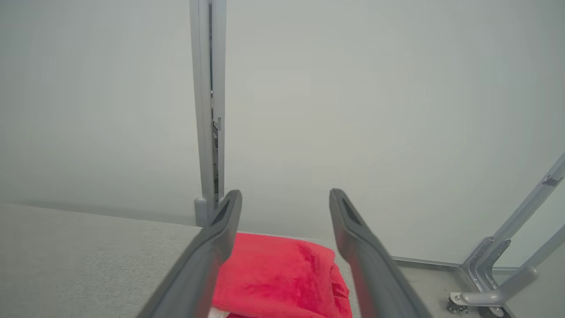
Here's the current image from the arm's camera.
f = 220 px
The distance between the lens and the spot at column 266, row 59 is 48.3 centimetres.
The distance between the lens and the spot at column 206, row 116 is 54.9 centimetres.
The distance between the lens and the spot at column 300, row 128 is 55.1 centimetres.
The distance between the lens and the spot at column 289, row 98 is 51.9 centimetres.
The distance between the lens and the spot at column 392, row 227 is 68.0 centimetres.
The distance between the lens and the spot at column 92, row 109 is 54.9 centimetres.
